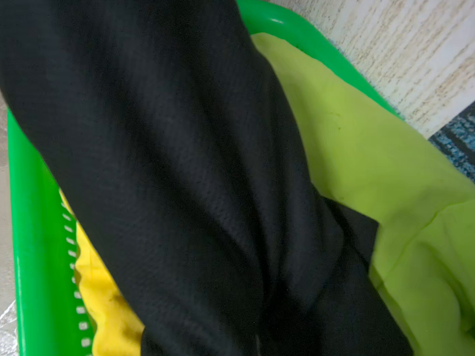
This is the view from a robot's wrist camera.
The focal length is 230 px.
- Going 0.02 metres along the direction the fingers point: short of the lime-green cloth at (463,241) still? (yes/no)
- Yes
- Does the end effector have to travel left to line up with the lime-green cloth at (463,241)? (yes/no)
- No
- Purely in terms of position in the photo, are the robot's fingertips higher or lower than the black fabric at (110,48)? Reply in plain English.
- In the photo, the robot's fingertips appear lower than the black fabric at (110,48).
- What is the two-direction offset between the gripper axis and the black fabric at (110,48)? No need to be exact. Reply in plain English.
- To line the gripper up with the black fabric at (110,48) in its own frame, it should move 0.03 metres to the left and 0.09 metres up.
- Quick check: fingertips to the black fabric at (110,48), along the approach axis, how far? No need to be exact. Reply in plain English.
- Moving straight along its axis, the tool tip reaches the level of the black fabric at (110,48) after 0.01 metres.
